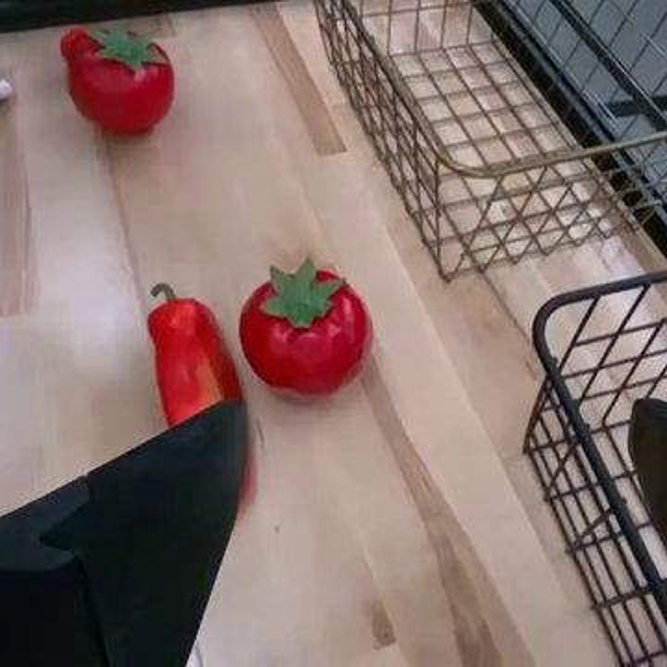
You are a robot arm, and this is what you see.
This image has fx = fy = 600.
Would the pepper at x=197, y=367 have to move leftward in the picture to reach its centre? No.
When the tomato at x=302, y=317 is pulled away from the pepper at x=197, y=367, which side of the tomato at x=302, y=317 goes first, right or left? Right.
